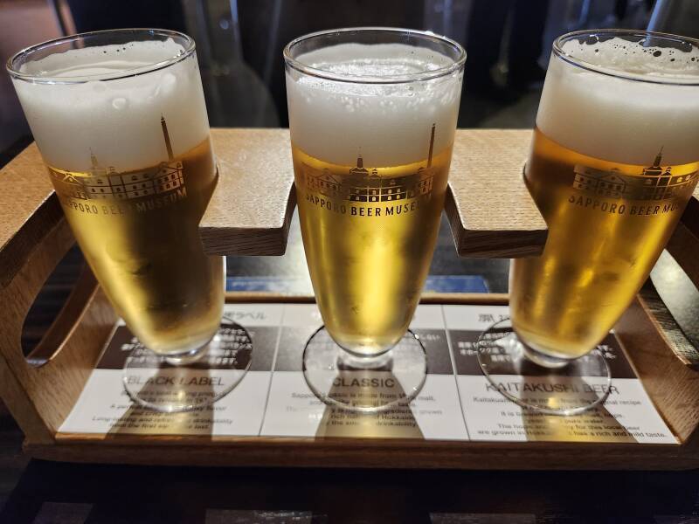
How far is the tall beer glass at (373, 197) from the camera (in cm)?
16.0
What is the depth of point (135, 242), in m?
0.172
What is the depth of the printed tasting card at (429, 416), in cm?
20.5
